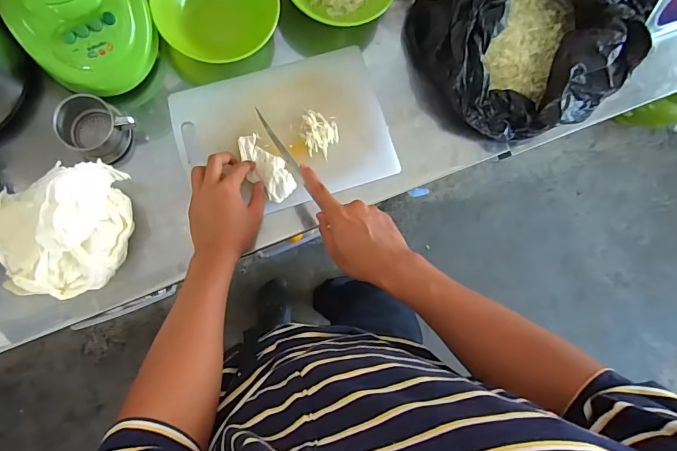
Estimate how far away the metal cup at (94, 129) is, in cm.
57.5
